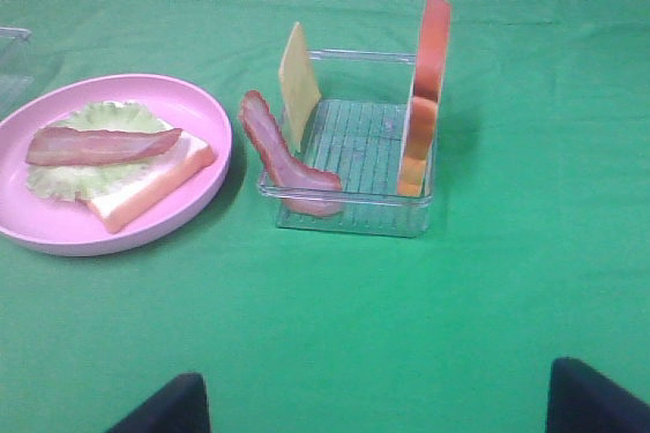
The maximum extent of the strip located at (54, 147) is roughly 118 mm.
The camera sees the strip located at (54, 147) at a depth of 468 mm.
